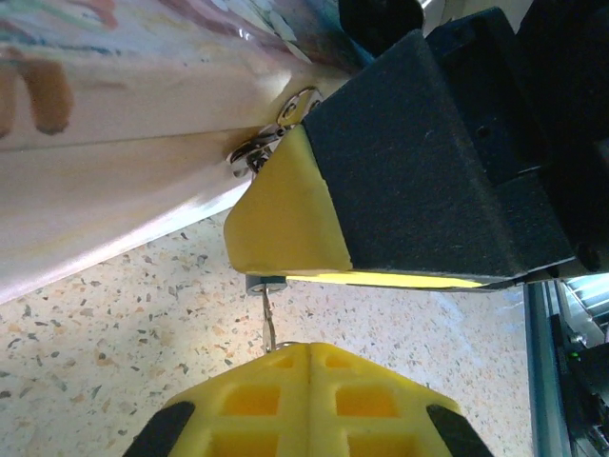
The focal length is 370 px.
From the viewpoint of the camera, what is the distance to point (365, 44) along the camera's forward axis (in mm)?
143

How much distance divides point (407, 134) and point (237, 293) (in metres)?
0.103

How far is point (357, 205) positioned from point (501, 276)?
0.104 feet

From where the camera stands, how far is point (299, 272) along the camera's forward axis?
0.295 ft

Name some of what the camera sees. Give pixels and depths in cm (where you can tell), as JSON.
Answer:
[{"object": "padlock", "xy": [264, 284], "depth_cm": 10.4}, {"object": "key", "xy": [267, 319]}]

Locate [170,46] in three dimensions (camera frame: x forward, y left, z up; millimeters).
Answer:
(63, 23, 31)

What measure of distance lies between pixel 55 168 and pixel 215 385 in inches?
1.88

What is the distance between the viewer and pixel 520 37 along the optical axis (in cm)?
8.5

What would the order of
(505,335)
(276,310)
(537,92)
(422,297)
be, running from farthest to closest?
(505,335) > (422,297) > (276,310) > (537,92)

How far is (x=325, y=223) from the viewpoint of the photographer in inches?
3.17

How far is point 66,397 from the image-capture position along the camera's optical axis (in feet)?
0.318

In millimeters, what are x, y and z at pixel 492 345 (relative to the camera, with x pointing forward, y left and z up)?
(298, -152, -95)

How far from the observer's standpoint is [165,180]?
0.095 meters

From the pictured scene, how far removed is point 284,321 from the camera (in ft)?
0.536

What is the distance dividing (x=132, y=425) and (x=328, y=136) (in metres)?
0.096

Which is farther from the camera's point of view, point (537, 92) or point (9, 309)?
point (9, 309)

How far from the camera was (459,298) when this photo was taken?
11.94 inches

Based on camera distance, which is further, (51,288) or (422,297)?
(422,297)
